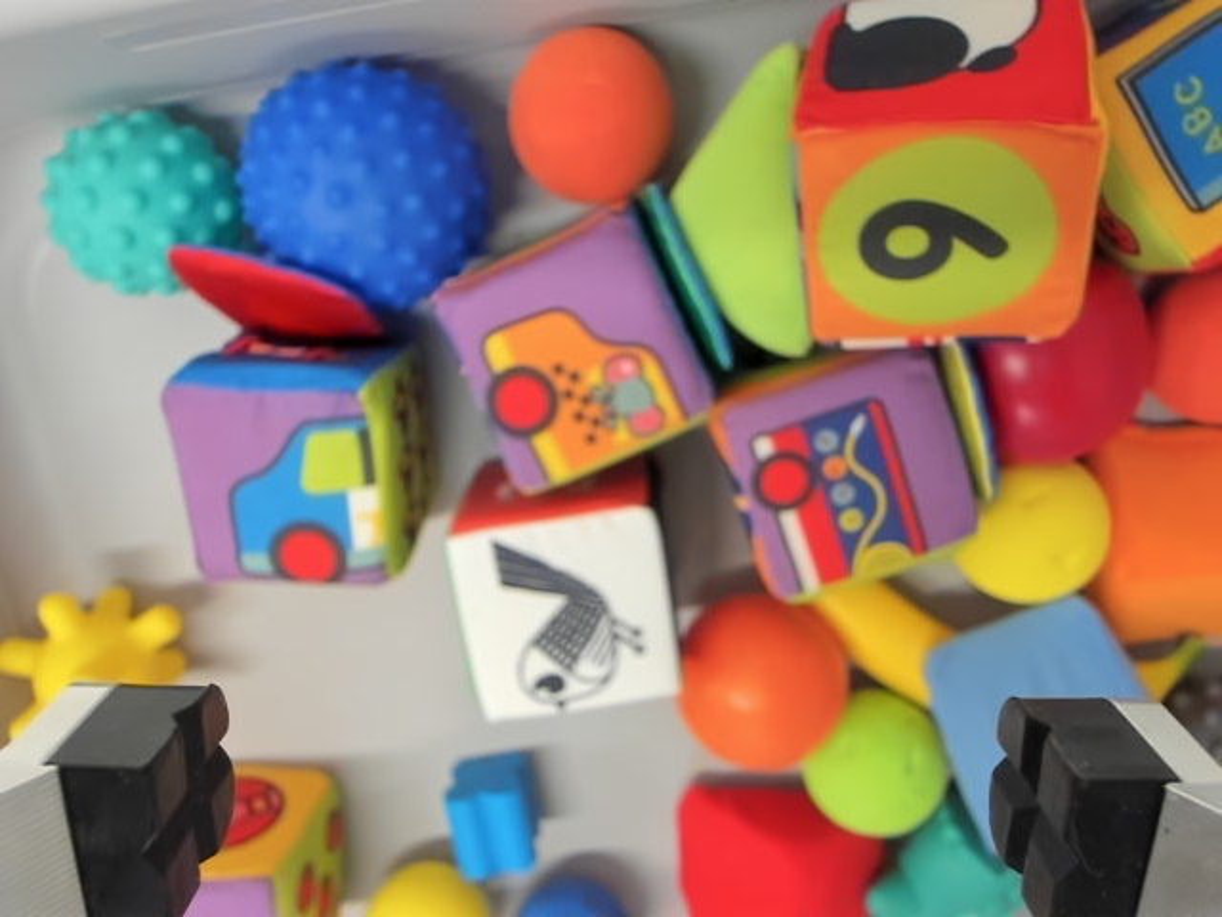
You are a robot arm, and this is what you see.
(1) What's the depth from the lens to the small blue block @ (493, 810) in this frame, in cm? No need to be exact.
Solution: It's roughly 43cm from the lens.
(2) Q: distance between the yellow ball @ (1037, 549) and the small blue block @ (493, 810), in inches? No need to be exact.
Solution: ~10in
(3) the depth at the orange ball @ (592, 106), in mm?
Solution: Close to 332mm.
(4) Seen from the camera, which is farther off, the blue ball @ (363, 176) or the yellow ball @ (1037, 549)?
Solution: The yellow ball lies farther out.
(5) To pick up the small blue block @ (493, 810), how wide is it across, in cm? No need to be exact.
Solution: Around 4cm across.
